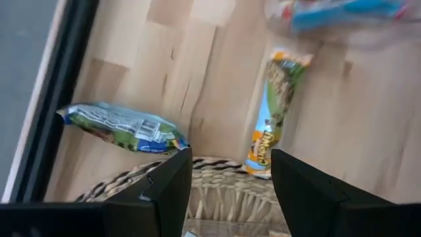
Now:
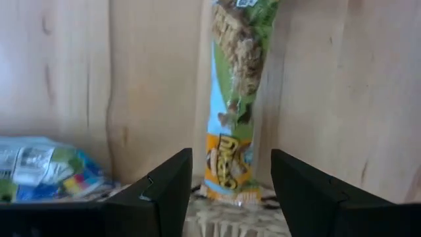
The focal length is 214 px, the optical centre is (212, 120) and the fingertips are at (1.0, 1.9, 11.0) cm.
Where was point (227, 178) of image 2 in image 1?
[264, 157]
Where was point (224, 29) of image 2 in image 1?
[275, 75]
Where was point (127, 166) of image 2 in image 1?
[197, 144]
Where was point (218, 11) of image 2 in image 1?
[272, 66]
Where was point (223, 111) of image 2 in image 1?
[268, 118]
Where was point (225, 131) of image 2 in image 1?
[267, 129]
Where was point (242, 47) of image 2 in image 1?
[284, 86]
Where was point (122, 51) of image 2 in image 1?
[211, 75]
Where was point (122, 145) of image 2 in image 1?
[198, 130]
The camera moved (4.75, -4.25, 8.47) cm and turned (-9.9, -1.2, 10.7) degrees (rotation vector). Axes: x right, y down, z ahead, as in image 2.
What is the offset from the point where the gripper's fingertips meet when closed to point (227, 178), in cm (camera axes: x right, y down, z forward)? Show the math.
In image 1: (264, 157)
Lens distortion: small
Corrected for the turn = (264, 157) rotated by (9.9, 1.2, -10.7) degrees = (271, 109)
Parallax in y = 109 − 178 = -69 px
Pixels from centre = 109 − 120 = -11 px
Depth = (focal length × move down − pixels from centre × move ahead) ÷ parallax = (214 × (-4.25) − (-11) × 8.47) ÷ (-69) = (-909.5 − (-93.17)) ÷ (-69) = -816.33 ÷ (-69) = 11.8 cm
Right of the camera = (x − centre x) × depth ÷ focal length = (227 − 212) × 11.8 ÷ 214 = 0.8 cm
Down from the camera = (y − centre y) × depth ÷ focal length = (178 − 120) × 11.8 ÷ 214 = 3.2 cm
From the fingertips = (right, down, depth) − fingertips = (0.8, 3.2, 11.8) − (1.0, 1.9, 11.0) = (-0.2, 1.3, 0.8) cm
Would closing now pinch that exact spot? maybe
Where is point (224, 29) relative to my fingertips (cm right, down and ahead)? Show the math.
In image 1: (275, 75)
Lens distortion: small
Corrected for the turn = (275, 75) rotated by (9.9, 1.2, -10.7) degrees = (270, 22)
Parallax in x = 270 − 224 = 46 px
Pixels from centre = 270 − 212 = 58 px
Depth = (focal length × move right − pixels from centre × move ahead) ÷ parallax = (214 × 4.75 − 58 × 8.47) ÷ 46 = (1016.5 − 491.26) ÷ 46 = 525.24 ÷ 46 = 11.4 cm
Right of the camera = (x − centre x) × depth ÷ focal length = (224 − 212) × 11.4 ÷ 214 = 0.6 cm
Down from the camera = (y − centre y) × depth ÷ focal length = (29 − 120) × 11.4 ÷ 214 = -4.8 cm
From the fingertips = (right, down, depth) − fingertips = (0.6, -4.8, 11.4) − (1.0, 1.9, 11.0) = (-0.4, -6.7, 0.4) cm
Would closing now pinch that exact spot? no
